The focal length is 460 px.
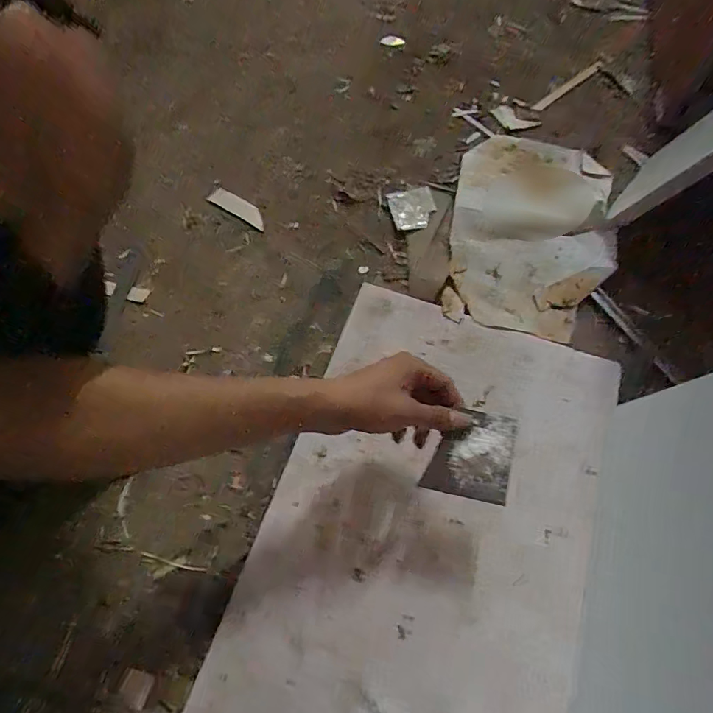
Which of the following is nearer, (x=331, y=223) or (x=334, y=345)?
(x=334, y=345)

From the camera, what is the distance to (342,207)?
622 millimetres

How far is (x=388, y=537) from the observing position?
1.468 ft

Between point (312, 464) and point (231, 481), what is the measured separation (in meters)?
0.088

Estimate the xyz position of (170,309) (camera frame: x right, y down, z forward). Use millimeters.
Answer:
(-234, -59, 574)

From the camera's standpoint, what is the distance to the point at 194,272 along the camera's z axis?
60.4 centimetres

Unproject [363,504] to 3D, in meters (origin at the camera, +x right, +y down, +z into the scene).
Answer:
(0.007, 0.150, 0.462)

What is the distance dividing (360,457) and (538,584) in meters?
0.214

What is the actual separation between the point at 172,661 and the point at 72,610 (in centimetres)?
10.7

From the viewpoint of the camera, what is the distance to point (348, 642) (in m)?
0.416

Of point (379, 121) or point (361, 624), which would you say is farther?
point (379, 121)

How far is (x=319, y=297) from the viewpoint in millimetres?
599

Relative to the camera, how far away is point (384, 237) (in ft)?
1.969

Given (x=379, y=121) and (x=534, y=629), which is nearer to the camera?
(x=534, y=629)

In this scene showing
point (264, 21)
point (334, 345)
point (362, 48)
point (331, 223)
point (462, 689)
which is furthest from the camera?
point (362, 48)

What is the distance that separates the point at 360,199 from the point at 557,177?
28.8 centimetres

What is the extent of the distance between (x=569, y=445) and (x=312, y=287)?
0.360m

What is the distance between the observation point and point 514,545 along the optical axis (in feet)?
1.484

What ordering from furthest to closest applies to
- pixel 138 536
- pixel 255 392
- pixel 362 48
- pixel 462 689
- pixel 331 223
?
pixel 362 48 → pixel 331 223 → pixel 138 536 → pixel 462 689 → pixel 255 392

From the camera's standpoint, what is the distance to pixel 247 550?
45.6 cm

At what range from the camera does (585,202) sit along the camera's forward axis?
0.630 metres

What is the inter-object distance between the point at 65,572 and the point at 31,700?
0.101 metres

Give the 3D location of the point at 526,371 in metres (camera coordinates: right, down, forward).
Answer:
(0.194, 0.017, 0.521)
